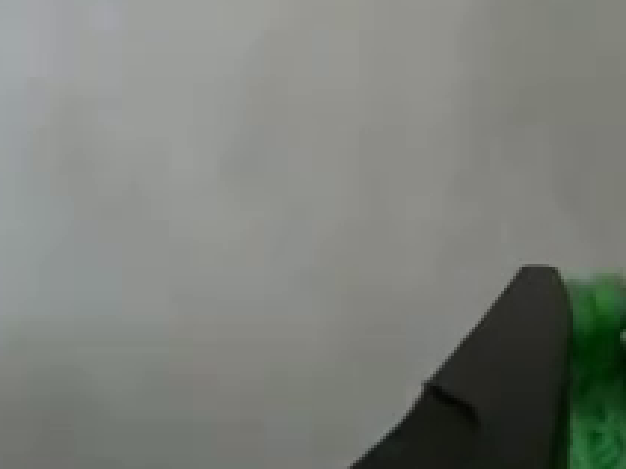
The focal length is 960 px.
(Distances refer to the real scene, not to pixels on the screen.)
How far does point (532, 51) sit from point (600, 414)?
0.072 metres

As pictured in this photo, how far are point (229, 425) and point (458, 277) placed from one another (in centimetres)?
4.9

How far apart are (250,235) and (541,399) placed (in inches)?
3.88

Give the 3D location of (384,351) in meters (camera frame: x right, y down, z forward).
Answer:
(0.013, 0.020, 0.167)

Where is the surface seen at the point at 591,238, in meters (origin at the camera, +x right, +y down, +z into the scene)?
(0.046, 0.001, 0.153)

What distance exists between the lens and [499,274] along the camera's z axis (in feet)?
0.521

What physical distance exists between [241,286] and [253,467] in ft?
0.109

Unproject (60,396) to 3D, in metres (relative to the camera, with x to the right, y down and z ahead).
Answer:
(-0.042, 0.028, 0.183)

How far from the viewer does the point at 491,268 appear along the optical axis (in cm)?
15.9

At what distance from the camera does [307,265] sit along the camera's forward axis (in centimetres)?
16.6

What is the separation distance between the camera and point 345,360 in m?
0.169

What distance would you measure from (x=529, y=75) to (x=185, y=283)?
0.068 metres

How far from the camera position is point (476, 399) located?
74 mm

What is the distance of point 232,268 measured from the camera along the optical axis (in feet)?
0.555

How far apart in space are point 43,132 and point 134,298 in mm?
32

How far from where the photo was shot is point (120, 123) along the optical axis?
16.7 centimetres

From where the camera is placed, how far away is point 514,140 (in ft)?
0.500

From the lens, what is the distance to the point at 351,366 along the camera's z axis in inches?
6.65
